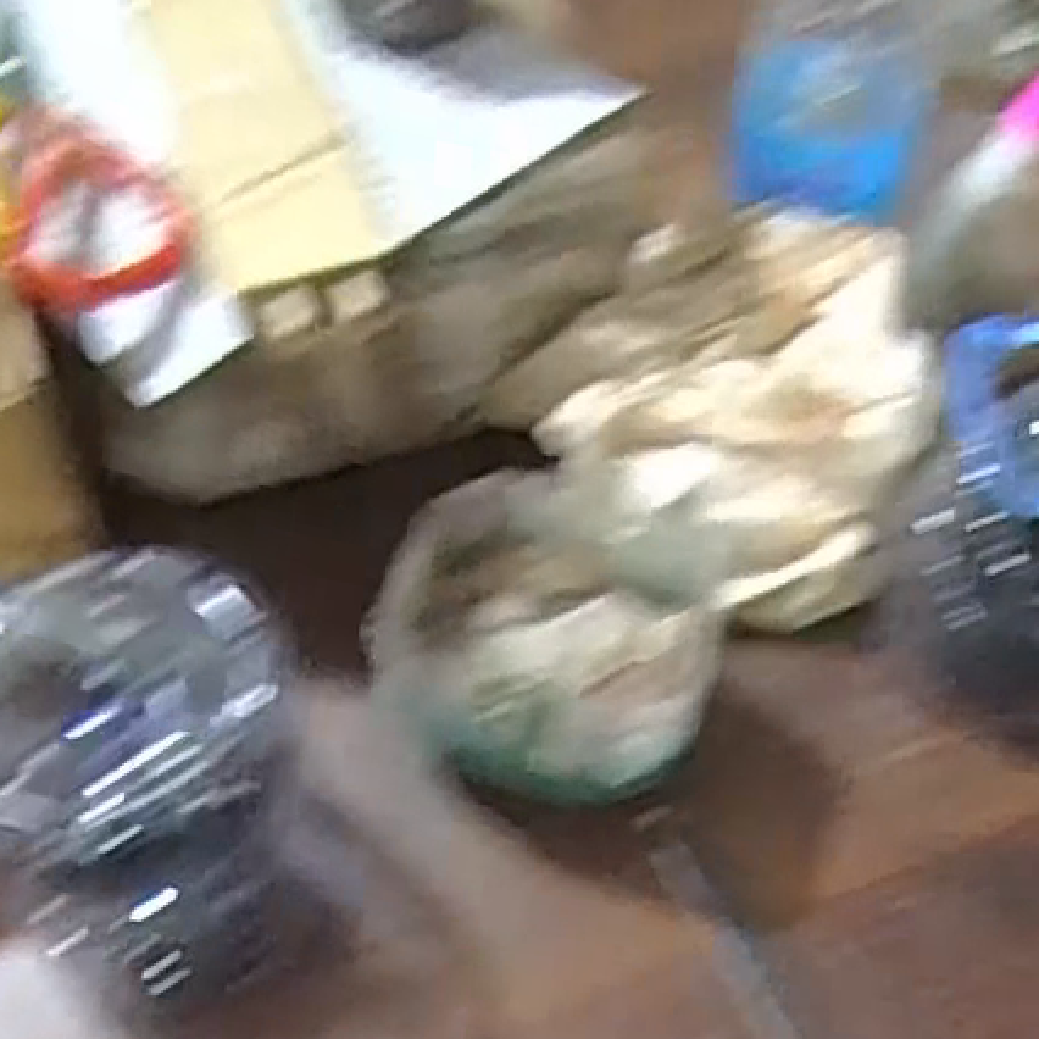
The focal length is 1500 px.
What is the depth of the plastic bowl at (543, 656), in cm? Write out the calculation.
Edge pixels: (361, 636), (726, 636)
Physical span ≈ 12.2 cm
Span in pixels = 726 - 361 = 365 px
Depth = focal length · physical span / span in pixels = 1500 · 12.2 / 365 = 50.1 cm
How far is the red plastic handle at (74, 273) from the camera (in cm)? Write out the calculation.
Edge pixels: (8, 222), (195, 222)
Physical span ≈ 6.2 cm
Span in pixels = 195 - 8 = 187 px
Depth = focal length · physical span / span in pixels = 1500 · 6.2 / 187 = 49.7 cm
